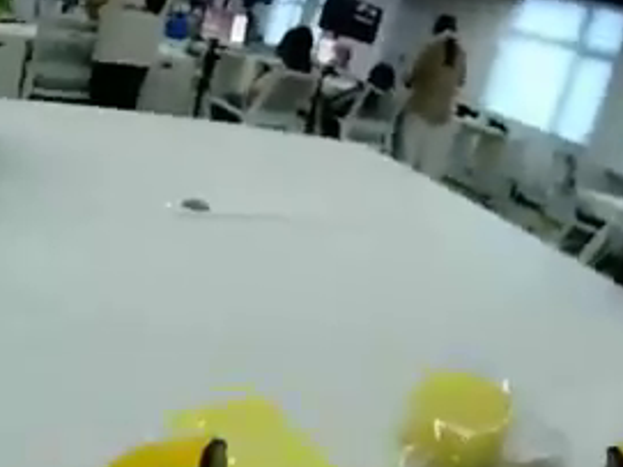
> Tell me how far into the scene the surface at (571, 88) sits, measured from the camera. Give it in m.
Around 4.317 metres
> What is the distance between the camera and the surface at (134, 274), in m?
Around 0.438 metres
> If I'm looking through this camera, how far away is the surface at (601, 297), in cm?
Around 69.1 centimetres
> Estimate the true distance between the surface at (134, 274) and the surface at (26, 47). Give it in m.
Around 2.812 metres
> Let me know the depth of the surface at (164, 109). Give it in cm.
Around 294.4 centimetres
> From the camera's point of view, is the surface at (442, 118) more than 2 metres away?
Yes
